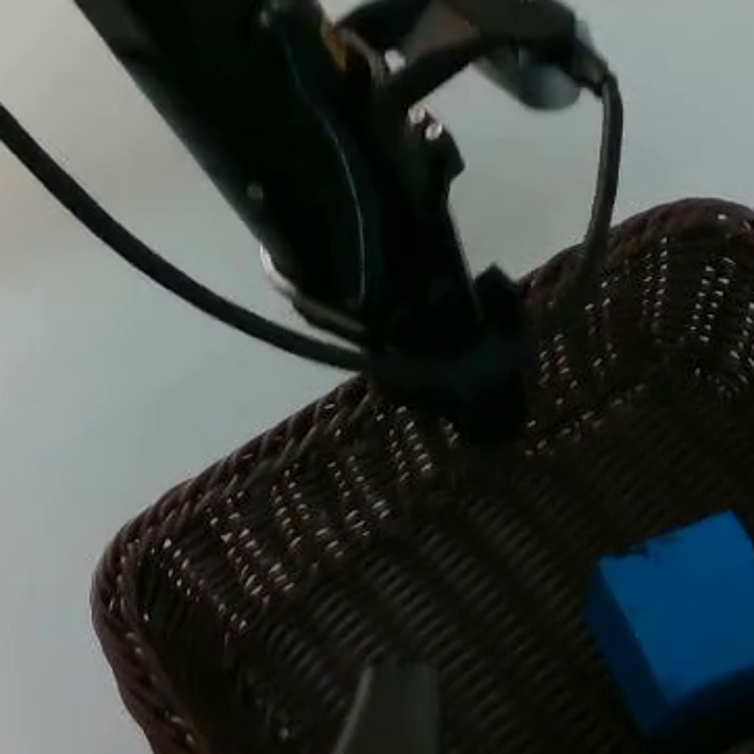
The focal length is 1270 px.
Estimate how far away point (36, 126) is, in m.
0.643
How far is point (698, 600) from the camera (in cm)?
41.1
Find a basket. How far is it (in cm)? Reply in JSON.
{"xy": [388, 561], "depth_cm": 48.6}
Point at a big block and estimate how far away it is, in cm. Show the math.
Pixel: (696, 621)
Edges: (652, 540), (734, 706)
Size in the image = sqrt((734 - 652)**2 + (706 - 540)**2) = 185 px
True size ~ 6.0 cm
Distance = focal length * true size / size in the image = 1270 * 6.0 / 185 = 41.2 cm
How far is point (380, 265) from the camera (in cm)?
37.7
